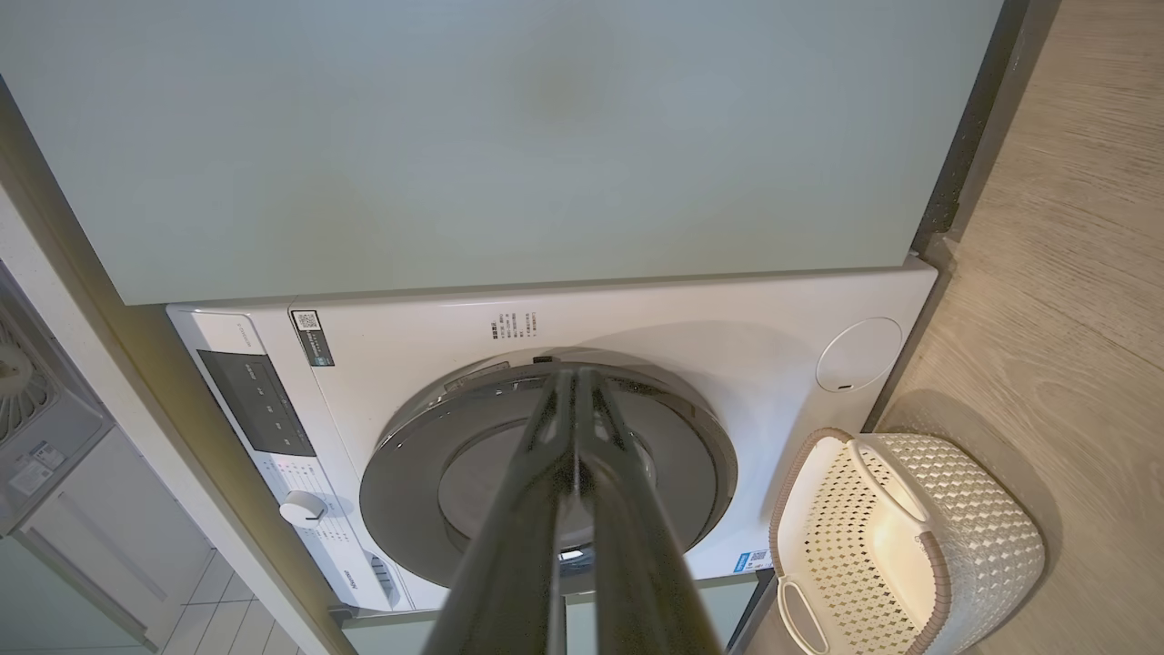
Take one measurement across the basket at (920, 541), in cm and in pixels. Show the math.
Physical size ≈ 32.0 cm
Edge pixels: (771, 541), (1042, 541)
Size in pixels = 1042 − 771 = 271 px
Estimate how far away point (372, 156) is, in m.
0.357
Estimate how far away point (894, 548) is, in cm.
60.5
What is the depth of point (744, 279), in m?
0.464
